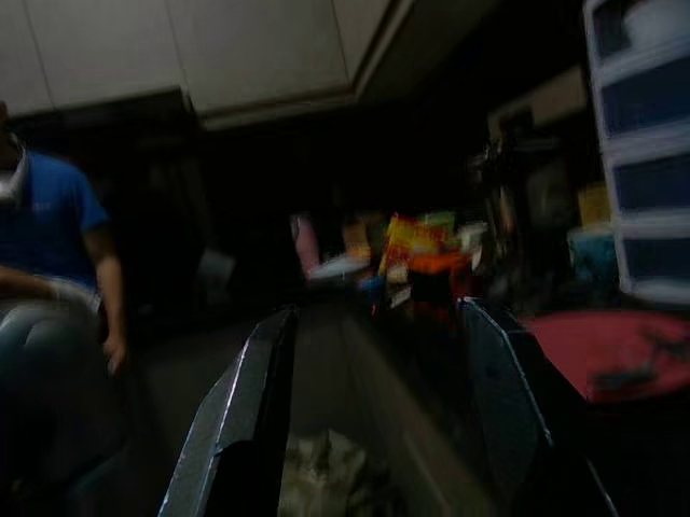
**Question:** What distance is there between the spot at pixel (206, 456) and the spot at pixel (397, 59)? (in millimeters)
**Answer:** Approx. 1135 mm

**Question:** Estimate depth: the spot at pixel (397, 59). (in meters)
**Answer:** Approx. 1.071 m

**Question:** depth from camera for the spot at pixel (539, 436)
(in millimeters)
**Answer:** Approx. 69 mm

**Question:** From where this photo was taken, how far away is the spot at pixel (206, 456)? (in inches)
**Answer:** Approx. 2.5 in

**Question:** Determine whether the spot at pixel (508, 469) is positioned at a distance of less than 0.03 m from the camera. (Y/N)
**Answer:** N

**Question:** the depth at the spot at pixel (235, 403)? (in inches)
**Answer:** Approx. 2.8 in

